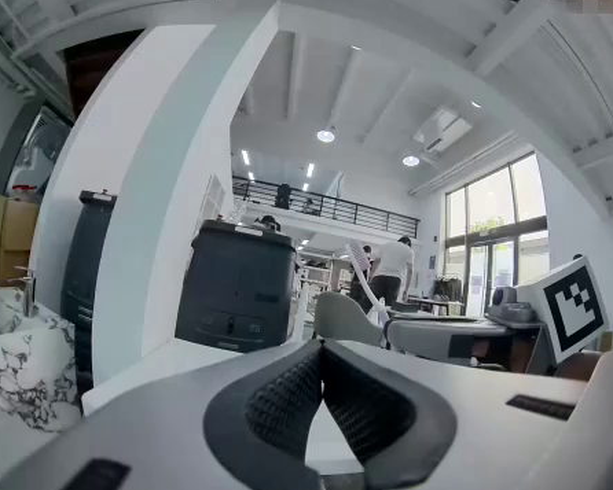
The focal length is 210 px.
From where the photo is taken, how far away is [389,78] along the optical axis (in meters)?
3.925

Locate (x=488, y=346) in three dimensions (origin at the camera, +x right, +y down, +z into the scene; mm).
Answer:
(143, 83, 121)

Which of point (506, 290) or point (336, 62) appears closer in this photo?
point (506, 290)

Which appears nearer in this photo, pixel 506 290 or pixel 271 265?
pixel 506 290

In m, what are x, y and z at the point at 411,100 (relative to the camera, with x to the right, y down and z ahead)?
(2.646, -3.701, 4.236)

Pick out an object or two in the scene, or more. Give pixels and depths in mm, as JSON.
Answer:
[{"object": "black cabinet", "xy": [235, 290], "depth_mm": 965}]

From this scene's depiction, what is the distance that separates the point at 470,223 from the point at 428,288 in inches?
92.69

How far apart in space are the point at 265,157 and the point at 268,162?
0.208 metres

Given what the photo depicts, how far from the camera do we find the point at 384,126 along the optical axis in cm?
528.8

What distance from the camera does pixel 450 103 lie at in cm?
385.2

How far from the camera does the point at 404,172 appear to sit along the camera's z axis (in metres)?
6.528

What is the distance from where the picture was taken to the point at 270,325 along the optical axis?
0.982 meters

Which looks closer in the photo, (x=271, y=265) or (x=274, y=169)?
(x=271, y=265)

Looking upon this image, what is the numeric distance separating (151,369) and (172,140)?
0.723 meters

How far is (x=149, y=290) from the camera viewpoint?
1.786 ft

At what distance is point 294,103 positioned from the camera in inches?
210.18

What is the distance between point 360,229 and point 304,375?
6.623m

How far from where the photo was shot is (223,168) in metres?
2.812
